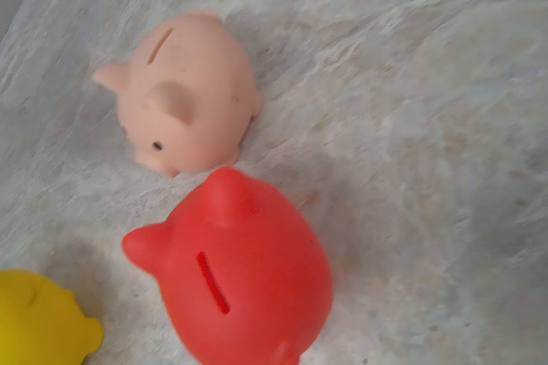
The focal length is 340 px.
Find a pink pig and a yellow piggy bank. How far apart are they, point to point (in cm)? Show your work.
Pink pig: pixel (190, 101), depth ~ 24.0 cm
Yellow piggy bank: pixel (4, 346), depth ~ 24.4 cm
Offset in the image plane ~ 21.0 cm
Depth offset = 24.4 - 24.0 = 0.4 cm
Straight-line distance = sqrt(offset in the image plane**2 + depth offset**2) = sqrt(21.0**2 + 0.4**2) = 21.0 cm
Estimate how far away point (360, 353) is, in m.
0.235
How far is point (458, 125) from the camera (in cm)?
25.2
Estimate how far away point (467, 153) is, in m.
0.244
